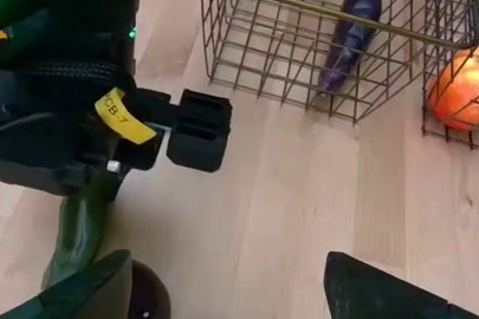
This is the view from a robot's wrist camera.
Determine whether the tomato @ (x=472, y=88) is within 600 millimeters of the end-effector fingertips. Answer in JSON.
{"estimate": true}

